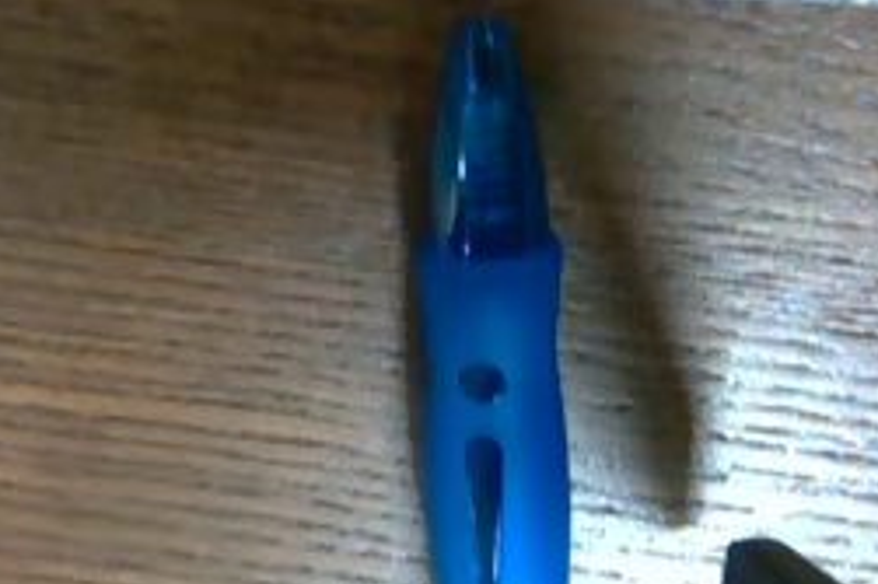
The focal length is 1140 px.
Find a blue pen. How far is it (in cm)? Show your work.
Position in the image: (487, 260)
Edge pixels: (426, 413), (559, 411)
Span in the image = sqrt((559 - 426)**2 + (413 - 411)**2) = 133 px
Real span ~ 1.0 cm
Distance from the camera = focal length * real span / span in the image = 1140 * 1.0 / 133 = 8.6 cm
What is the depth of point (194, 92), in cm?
8.9
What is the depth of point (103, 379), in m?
0.10
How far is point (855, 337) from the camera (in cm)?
9.7
